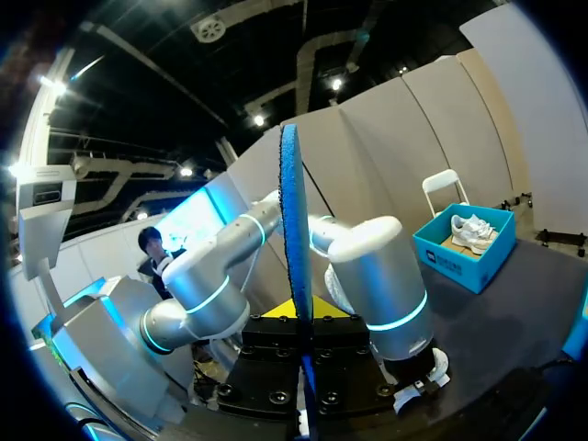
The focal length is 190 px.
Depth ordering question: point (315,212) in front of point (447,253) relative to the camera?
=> No.
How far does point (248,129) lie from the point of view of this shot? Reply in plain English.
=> The depth is 4.52 m.
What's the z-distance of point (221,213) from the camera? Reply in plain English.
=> Around 1.90 m.
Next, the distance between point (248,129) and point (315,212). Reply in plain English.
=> ~4.08 m
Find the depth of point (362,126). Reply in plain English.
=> It's about 1.77 m away.
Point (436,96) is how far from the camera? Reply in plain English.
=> Estimated at 1.31 m.
